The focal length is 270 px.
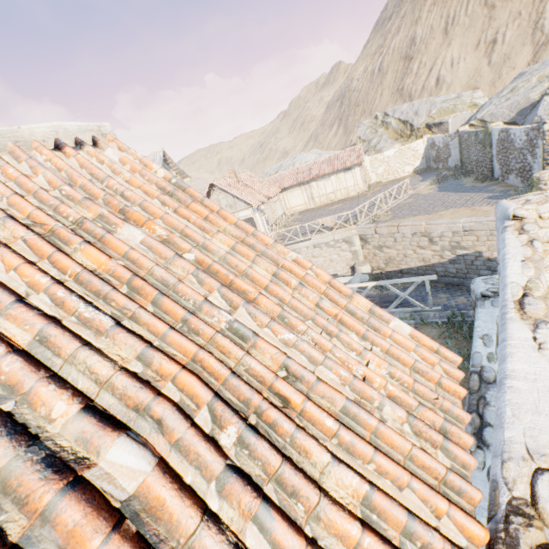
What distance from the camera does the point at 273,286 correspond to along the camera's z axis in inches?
88.2

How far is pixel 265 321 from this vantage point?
191 centimetres

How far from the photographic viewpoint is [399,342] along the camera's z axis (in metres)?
2.33

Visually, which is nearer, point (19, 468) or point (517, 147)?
point (19, 468)

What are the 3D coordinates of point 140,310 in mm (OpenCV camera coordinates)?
(-784, 208, 1604)

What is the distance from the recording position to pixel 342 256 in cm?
1862

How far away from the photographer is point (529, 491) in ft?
4.90

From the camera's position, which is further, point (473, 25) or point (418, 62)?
point (418, 62)

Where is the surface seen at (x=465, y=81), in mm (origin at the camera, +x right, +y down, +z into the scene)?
(29008, -29268, 41719)

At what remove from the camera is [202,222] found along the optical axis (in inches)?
97.7

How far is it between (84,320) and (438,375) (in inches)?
97.3

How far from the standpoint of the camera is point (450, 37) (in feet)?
155

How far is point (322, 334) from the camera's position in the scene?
2.13 meters

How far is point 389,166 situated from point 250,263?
32.0m

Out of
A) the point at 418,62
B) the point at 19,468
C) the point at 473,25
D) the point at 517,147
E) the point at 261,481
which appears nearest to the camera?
the point at 19,468

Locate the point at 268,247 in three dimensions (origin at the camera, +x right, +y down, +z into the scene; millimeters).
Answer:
(-54, -264, 2678)

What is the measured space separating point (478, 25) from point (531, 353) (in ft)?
216

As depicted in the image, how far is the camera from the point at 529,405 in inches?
75.7

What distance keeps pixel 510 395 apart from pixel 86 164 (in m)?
3.96

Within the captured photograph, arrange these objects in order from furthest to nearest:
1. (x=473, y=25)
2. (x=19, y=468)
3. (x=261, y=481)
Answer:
(x=473, y=25), (x=261, y=481), (x=19, y=468)

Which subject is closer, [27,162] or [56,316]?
[56,316]

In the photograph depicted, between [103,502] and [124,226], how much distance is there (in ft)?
5.52

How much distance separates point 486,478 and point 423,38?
239 ft
